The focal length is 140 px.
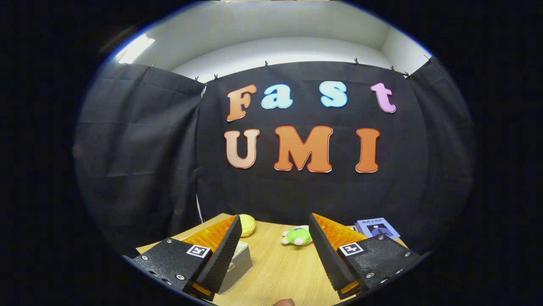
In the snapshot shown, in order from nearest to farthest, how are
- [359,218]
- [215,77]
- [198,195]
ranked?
[359,218] < [198,195] < [215,77]

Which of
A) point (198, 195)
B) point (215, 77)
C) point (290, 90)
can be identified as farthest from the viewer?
point (215, 77)

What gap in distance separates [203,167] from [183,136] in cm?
36.2

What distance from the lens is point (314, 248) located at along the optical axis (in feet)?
1.580

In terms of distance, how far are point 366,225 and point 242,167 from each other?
2.880 ft

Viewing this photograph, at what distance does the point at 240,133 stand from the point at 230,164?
276mm

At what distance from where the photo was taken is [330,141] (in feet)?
2.560

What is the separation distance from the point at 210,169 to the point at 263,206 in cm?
56.1

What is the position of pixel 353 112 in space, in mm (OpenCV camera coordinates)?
(488, -332, 731)

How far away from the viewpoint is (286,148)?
868mm

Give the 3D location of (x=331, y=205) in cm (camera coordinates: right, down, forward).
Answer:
(33.9, 32.7, 75.6)

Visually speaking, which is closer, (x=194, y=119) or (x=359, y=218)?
(x=359, y=218)

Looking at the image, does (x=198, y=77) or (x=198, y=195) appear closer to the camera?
(x=198, y=195)

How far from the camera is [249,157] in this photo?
37.82 inches

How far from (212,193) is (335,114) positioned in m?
1.136

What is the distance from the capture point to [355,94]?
72.0 cm

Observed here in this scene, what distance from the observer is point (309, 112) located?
828mm

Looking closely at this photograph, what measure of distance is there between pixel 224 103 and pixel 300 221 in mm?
1224

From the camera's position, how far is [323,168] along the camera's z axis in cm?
78.5

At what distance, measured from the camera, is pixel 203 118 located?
44.81 inches

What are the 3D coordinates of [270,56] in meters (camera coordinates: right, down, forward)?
(-0.048, -1.147, 1.012)

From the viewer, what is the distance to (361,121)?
712 mm

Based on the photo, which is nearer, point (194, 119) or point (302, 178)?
point (302, 178)
